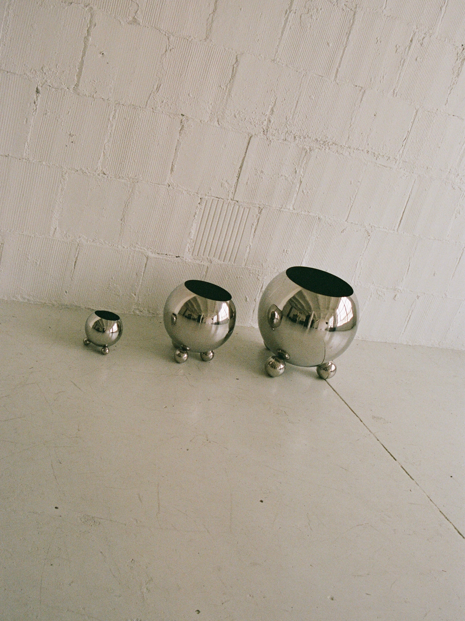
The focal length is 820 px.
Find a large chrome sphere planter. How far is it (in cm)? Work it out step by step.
Position in the image: (307, 319)
Endpoints: (281, 374), (320, 269)
Size in pixels = sqrt((320 - 281)**2 + (374 - 269)**2) = 112 px
Actual size ~ 34.7 cm
Distance from the camera = focal length * actual size / size in pixels = 820 * 34.7 / 112 = 254.1 cm
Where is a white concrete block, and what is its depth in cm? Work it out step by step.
Position in the image: (122, 61)
Endpoints: (113, 100), (133, 23)
Size in pixels = sqrt((133 - 113)**2 + (100 - 23)**2) = 80 px
Actual size ~ 23.8 cm
Distance from the camera = focal length * actual size / size in pixels = 820 * 23.8 / 80 = 243.9 cm
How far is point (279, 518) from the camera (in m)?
2.040
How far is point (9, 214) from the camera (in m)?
2.523
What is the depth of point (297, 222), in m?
2.797
